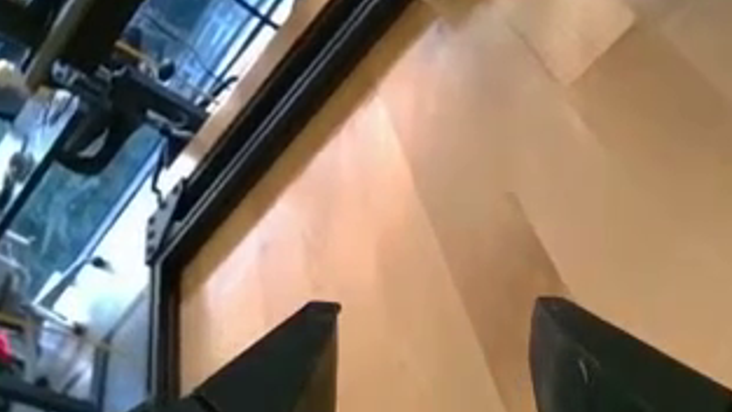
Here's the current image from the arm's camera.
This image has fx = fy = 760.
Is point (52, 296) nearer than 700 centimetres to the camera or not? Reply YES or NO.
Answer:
YES
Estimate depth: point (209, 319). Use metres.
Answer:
About 0.550 metres from the camera.
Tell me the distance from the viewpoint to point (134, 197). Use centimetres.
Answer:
Roughly 349.6 centimetres from the viewpoint.
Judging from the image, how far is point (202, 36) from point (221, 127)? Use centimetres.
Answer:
It's about 234.9 centimetres.
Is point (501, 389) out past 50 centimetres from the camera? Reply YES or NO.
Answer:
NO
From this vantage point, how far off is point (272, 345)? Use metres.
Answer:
Maybe 0.089 metres.
